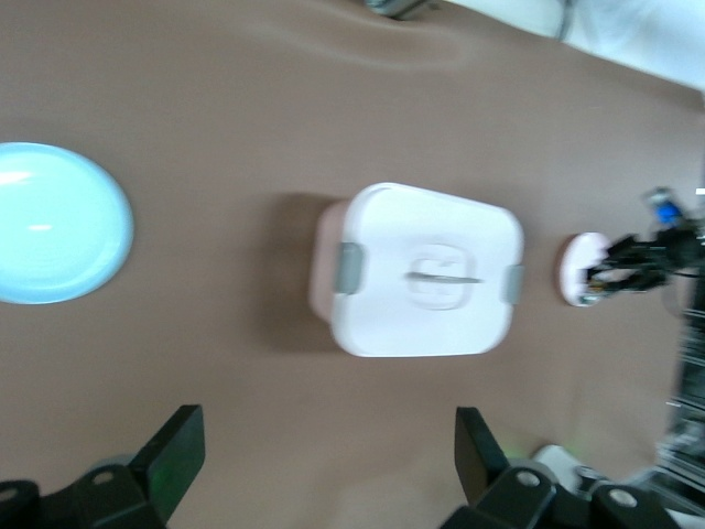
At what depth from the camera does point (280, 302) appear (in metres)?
0.673

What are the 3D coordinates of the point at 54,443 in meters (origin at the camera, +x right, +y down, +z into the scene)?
(-0.388, 0.224, 0.545)

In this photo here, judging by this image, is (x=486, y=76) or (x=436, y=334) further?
(x=486, y=76)

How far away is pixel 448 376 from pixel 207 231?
56.0 cm

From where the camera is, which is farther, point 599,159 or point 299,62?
point 599,159

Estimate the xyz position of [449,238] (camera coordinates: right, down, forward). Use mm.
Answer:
(138, -45, 629)

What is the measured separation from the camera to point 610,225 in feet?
3.623

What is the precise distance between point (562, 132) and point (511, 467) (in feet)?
3.324

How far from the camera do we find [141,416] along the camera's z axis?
59.3cm

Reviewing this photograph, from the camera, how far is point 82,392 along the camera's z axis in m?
0.553

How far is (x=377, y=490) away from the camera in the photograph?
0.828 metres

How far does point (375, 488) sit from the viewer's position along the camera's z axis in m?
0.823

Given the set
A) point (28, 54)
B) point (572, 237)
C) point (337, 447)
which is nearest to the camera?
point (28, 54)

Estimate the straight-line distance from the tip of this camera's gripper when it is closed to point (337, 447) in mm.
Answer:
656

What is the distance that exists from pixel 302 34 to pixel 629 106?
896 mm

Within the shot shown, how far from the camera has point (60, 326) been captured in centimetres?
53.0

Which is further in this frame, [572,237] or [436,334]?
[572,237]

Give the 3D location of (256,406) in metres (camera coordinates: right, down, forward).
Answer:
(-0.159, 0.217, 0.677)

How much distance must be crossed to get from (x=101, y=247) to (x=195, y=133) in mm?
192

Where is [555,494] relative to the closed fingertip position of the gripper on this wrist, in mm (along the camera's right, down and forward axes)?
(58, -9, -64)

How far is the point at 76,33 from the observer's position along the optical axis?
0.499 m

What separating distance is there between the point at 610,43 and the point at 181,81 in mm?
984

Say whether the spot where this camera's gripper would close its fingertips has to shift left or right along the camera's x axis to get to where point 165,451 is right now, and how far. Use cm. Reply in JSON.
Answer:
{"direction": "left", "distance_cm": 4.4}

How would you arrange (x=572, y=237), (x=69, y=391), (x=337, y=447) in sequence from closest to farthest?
(x=69, y=391) < (x=337, y=447) < (x=572, y=237)

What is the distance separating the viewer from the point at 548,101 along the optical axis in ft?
3.028

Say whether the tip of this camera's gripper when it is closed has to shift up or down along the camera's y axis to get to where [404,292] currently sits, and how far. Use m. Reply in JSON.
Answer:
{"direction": "up", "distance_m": 0.030}

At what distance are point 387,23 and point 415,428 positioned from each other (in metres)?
0.744
